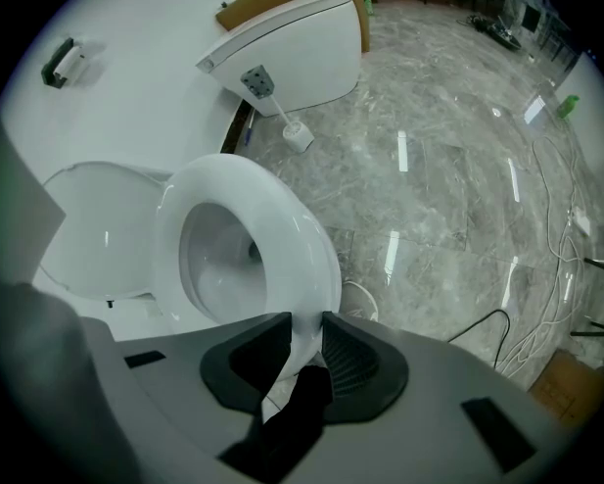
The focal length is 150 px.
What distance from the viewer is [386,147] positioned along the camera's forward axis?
1.493 ft

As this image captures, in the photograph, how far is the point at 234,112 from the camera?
723 mm

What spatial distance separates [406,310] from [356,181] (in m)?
0.486

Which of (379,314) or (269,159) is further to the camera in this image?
(269,159)

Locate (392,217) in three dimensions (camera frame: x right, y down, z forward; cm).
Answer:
(30.2, -8.1, 44.7)

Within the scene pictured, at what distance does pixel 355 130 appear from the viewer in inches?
19.96

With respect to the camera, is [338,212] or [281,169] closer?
[338,212]

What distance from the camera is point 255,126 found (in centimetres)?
76.2

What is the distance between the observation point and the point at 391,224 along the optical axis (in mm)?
449

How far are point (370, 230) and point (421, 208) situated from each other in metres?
0.192

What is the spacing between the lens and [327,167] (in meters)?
0.556

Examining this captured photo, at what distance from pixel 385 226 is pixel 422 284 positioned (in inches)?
9.09

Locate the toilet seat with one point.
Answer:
(286, 233)

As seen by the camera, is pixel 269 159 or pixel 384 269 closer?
pixel 384 269

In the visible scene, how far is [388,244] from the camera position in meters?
0.451

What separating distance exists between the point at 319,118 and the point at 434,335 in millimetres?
1018

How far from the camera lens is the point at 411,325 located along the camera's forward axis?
0.394 meters

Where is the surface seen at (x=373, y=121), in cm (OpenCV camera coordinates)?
(29.1, -49.8, 47.4)
